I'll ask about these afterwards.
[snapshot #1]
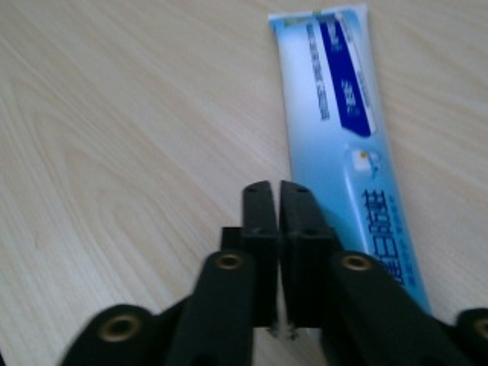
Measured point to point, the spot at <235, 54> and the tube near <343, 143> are 0.098 m apart.
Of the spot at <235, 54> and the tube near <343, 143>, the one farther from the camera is the spot at <235, 54>.
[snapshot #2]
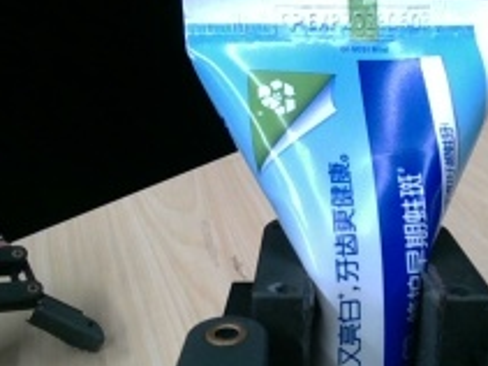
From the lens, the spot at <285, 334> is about 0.074 m away.
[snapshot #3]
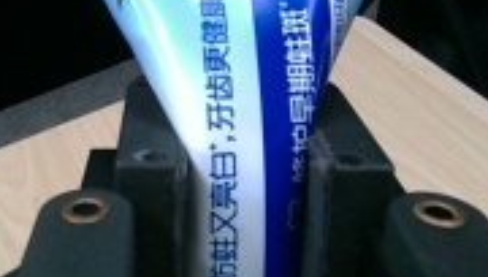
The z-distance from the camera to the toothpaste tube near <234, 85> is 0.080 m.
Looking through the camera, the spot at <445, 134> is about 0.463 m away.
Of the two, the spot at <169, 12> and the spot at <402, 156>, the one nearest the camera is the spot at <169, 12>.
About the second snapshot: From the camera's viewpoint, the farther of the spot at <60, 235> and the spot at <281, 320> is the spot at <60, 235>.
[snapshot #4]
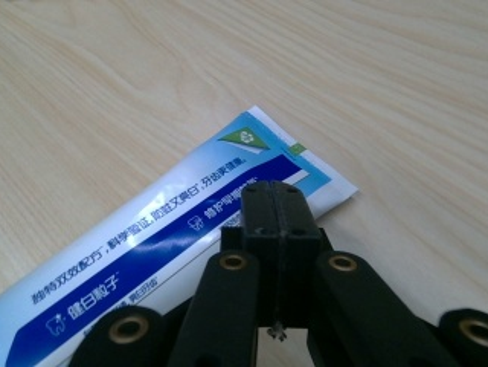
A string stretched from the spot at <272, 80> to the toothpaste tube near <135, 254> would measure 0.107 m.
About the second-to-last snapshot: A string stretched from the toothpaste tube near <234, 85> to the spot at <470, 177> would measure 0.387 m.
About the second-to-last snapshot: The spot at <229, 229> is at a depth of 0.083 m.
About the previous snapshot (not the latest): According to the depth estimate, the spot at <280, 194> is 0.084 m from the camera.
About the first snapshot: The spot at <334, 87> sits 0.162 m from the camera.
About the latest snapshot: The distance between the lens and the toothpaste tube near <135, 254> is 0.119 m.
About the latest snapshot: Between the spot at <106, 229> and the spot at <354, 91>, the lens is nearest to the spot at <106, 229>.
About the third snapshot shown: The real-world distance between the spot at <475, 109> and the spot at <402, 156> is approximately 0.081 m.
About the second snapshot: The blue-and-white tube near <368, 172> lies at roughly 0.077 m from the camera.
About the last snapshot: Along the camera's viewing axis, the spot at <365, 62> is 0.171 m out.
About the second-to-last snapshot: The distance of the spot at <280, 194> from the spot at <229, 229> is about 0.009 m.
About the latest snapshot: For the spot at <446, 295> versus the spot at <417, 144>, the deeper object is the spot at <417, 144>.
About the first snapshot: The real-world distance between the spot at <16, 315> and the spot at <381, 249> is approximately 0.156 m.
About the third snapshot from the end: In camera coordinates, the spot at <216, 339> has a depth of 0.068 m.
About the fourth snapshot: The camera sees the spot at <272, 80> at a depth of 0.168 m.
